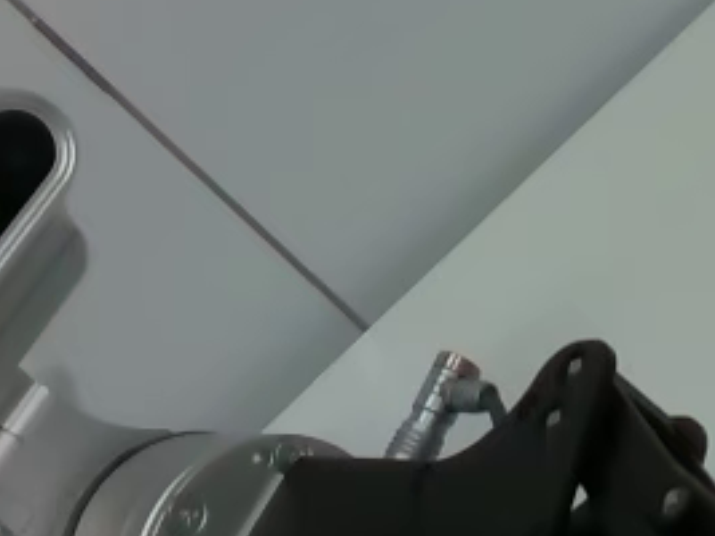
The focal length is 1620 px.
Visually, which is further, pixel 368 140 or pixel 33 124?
pixel 368 140

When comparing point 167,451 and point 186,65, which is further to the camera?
point 186,65

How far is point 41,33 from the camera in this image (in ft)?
2.390

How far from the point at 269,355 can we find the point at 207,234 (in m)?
0.073

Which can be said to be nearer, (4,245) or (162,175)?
(4,245)

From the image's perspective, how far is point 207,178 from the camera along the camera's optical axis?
30.56 inches

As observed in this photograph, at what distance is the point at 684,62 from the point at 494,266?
13.6 cm

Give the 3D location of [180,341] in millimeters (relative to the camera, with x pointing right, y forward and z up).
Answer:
(-85, 802, -36)

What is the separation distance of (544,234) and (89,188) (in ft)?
0.692

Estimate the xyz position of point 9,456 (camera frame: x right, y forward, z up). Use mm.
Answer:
(-65, 313, -35)

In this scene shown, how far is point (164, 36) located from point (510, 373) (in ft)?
0.723

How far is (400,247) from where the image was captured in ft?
2.682

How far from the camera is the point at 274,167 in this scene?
2.567ft

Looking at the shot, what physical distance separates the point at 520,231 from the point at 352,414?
0.117 m

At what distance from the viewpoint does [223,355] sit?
81.1 cm

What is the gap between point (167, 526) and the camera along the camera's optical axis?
271 millimetres

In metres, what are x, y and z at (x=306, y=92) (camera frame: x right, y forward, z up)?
(-0.024, 0.773, 0.083)

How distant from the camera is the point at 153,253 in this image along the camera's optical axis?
0.781m

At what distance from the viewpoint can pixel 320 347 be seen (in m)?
0.825

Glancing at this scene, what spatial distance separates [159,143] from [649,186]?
0.228 m

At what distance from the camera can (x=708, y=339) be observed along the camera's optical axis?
61.1 centimetres
